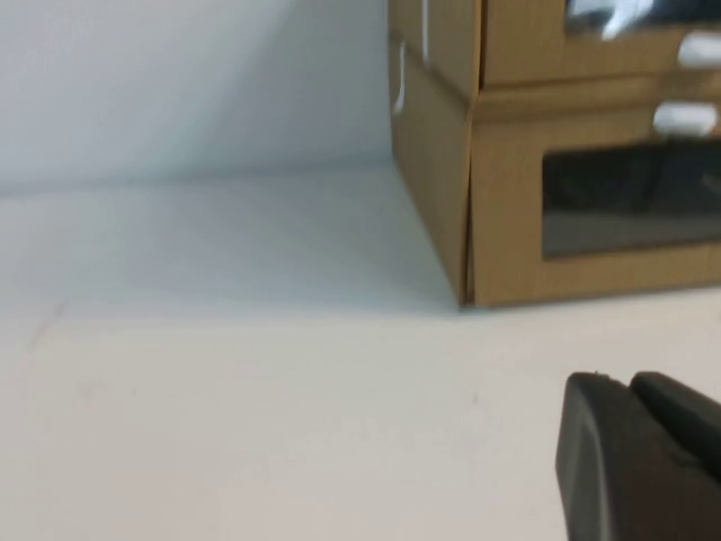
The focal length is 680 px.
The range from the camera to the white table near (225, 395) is 40 centimetres.
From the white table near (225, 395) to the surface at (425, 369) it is 12 centimetres.
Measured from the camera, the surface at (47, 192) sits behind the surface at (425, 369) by 33 centimetres.
